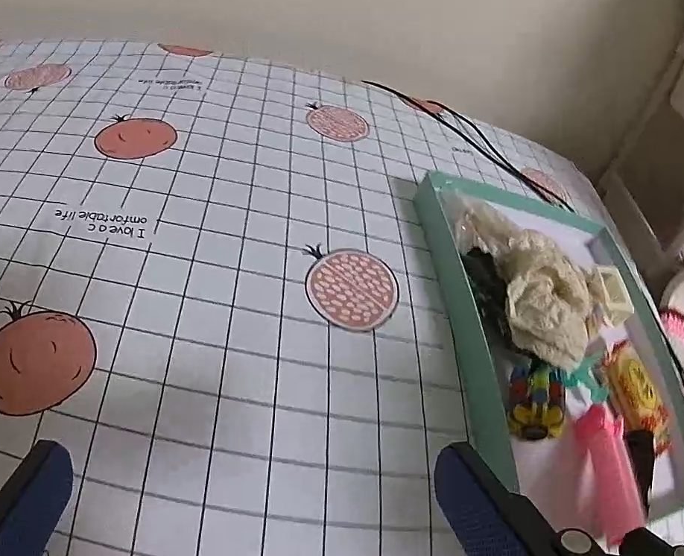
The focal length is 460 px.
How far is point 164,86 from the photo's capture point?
1.350 feet

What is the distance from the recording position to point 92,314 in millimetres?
228

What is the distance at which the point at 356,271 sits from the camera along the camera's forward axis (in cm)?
31.4

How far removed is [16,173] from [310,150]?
0.249 metres

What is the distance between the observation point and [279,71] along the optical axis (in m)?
0.492

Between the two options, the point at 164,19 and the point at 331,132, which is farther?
the point at 164,19

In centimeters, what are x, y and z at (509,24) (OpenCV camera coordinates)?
(23.5, -33.1, 51.0)

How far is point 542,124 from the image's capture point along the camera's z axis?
616 mm

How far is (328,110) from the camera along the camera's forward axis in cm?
45.8

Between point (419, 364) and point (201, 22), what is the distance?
477 millimetres

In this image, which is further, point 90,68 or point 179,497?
point 90,68

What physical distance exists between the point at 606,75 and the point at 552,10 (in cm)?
13.4

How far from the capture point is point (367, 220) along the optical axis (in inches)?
13.94

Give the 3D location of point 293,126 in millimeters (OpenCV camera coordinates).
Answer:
(-41, -145, 419)

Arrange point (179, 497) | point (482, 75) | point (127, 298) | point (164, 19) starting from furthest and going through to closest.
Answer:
point (482, 75) → point (164, 19) → point (127, 298) → point (179, 497)

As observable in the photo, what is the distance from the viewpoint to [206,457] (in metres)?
0.201

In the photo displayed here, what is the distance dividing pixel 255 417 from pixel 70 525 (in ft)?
0.354

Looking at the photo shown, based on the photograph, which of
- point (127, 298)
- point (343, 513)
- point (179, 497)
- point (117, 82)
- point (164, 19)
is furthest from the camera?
point (164, 19)

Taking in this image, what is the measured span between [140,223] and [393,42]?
42.0 cm

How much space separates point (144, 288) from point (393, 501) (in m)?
0.185

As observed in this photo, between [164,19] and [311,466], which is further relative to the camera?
[164,19]

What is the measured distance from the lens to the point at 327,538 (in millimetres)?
194

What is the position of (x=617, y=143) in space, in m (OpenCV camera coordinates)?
(0.458, -0.222, 0.628)
